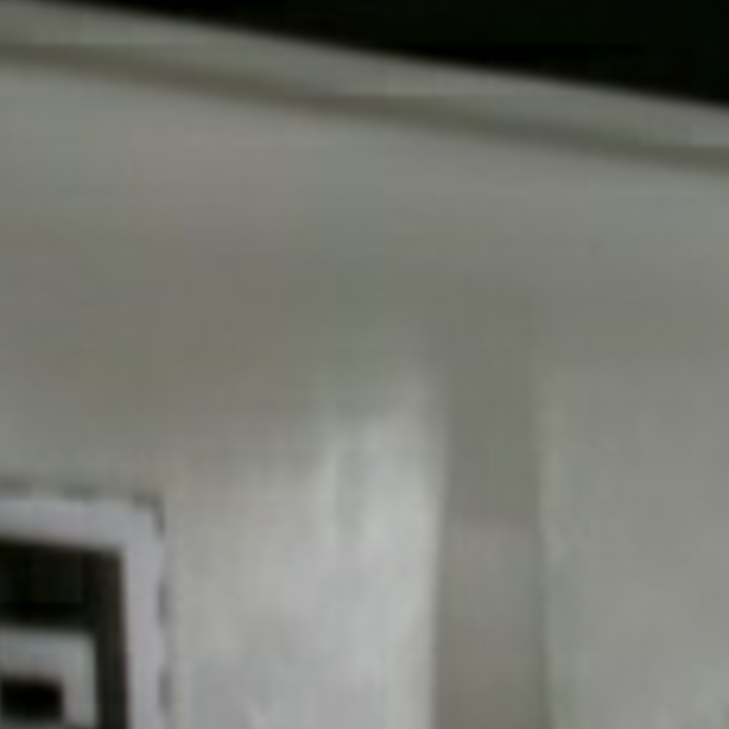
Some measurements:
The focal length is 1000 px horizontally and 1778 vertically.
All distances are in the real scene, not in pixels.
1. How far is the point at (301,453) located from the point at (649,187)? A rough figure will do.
1 inch
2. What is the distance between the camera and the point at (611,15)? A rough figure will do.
3 inches
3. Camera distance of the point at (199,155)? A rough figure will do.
3 inches
